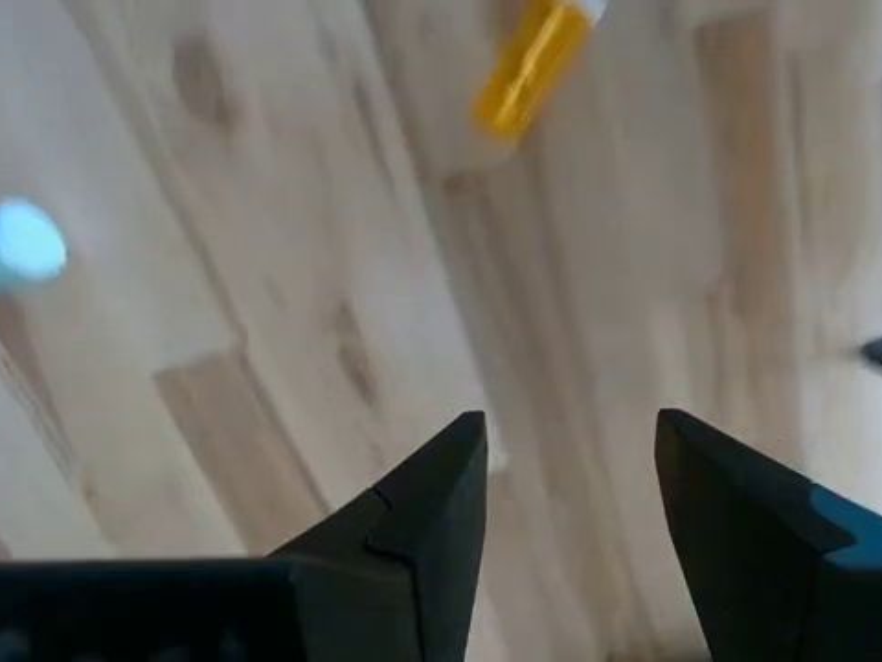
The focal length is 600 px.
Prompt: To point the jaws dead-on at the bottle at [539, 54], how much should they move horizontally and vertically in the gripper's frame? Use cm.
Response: It's 0.5 centimetres left and 7.7 centimetres up.

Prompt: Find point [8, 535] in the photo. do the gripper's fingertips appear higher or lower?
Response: The gripper's fingertips are higher in the photo.

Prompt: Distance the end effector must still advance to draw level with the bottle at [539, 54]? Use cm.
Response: Looks like 16.6 centimetres.

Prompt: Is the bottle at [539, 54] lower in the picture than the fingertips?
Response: No.

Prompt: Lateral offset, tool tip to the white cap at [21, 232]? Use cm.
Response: Best guess: 19.6 centimetres left.

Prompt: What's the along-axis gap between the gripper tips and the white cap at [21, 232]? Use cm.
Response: Roughly 12.0 centimetres.

